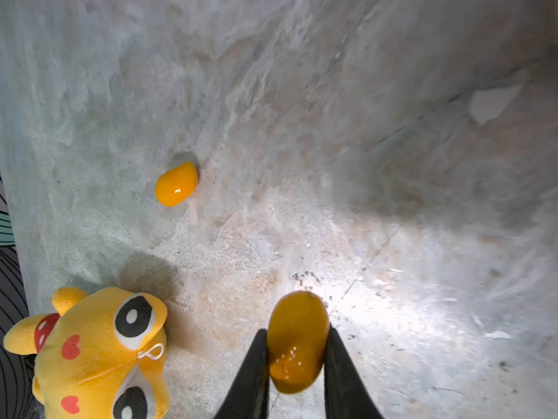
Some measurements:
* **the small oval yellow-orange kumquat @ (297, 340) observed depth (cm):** 8.0
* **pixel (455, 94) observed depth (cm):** 10.9
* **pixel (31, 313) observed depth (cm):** 40.9
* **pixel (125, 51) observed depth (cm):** 20.7
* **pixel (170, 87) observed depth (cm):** 19.1
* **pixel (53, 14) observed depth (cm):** 24.2
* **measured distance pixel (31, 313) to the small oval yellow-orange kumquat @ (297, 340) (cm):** 53.1
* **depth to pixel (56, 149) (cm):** 28.5
